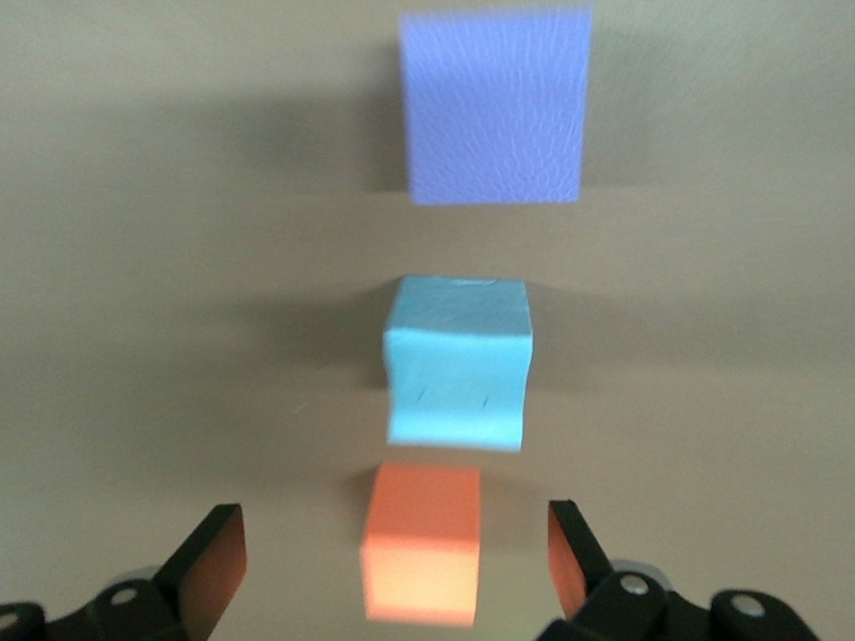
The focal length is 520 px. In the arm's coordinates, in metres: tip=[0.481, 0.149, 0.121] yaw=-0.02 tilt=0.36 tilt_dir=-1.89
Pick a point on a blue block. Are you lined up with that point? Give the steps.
Blue block: at (458, 377)
Going straight down, the gripper lands at: (420, 396)
Error right in the image ≈ 0.017 m
Error up in the image ≈ 0.010 m
Image right, in the arm's axes = (cos(yaw), sin(yaw)) = (cos(-0.02), sin(-0.02)) = (1.000, -0.020)
Image up, in the arm's axes = (-sin(yaw), cos(yaw)) = (0.020, 1.000)
Move = error right × image right + error up × image up = 0.017 × (1.000, -0.020) + 0.010 × (0.020, 1.000) = (0.017, 0.010) m
New position = tip + move = (0.481, 0.149) + (0.017, 0.010) = (0.498, 0.159) m
Length of the move = √(0.017² + 0.010²) = 0.01972 m
Lined up (within 0.02 m)? 0.01972 < 0.02, so yes
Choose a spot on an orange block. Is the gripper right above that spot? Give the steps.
Orange block: at (422, 558)
Going straight down, the gripper lands at: (420, 396)
Error right in the image ≈ -0.001 m
Error up in the image ≈ -0.113 m
Image right, in the arm's axes = (cos(yaw), sin(yaw)) = (cos(-0.02), sin(-0.02)) = (1.000, -0.020)
Image up, in the arm's axes = (-sin(yaw), cos(yaw)) = (0.020, 1.000)
Move = error right × image right + error up × image up = -0.001 × (1.000, -0.020) + (-0.113) × (0.020, 1.000) = (-0.003, -0.113) m
New position = tip + move = (0.481, 0.149) + (-0.003, -0.113) = (0.478, 0.036) m
Length of the move = √((-0.003)² + (-0.113)²) = 0.113 m
Lined up (within 0.02 m)? 0.113 ≥ 0.02, so no
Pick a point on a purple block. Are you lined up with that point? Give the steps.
Purple block: at (496, 107)
Going straight down, the gripper lands at: (420, 396)
Error right in the image ≈ 0.027 m
Error up in the image ≈ 0.116 m
Image right, in the arm's axes = (cos(yaw), sin(yaw)) = (cos(-0.02), sin(-0.02)) = (1.000, -0.020)
Image up, in the arm's axes = (-sin(yaw), cos(yaw)) = (0.020, 1.000)
Move = error right × image right + error up × image up = 0.027 × (1.000, -0.020) + 0.116 × (0.020, 1.000) = (0.029, 0.115) m
New position = tip + move = (0.481, 0.149) + (0.029, 0.115) = (0.510, 0.264) m
Length of the move = √(0.029² + 0.115²) = 0.119 m
Lined up (within 0.02 m)? 0.119 ≥ 0.02, so no
